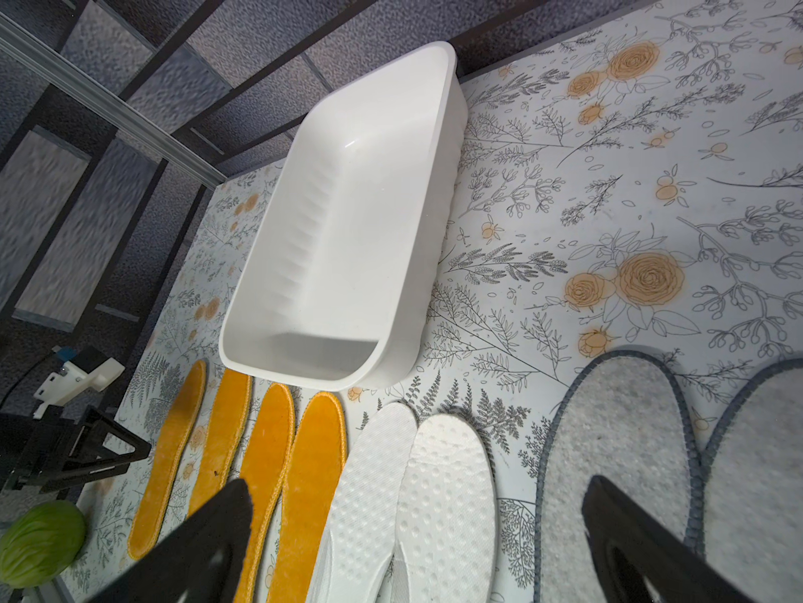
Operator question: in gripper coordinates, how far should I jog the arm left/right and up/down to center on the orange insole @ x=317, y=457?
Left: 9.6 cm, down: 18.2 cm
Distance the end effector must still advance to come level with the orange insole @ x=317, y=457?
About 16.7 cm
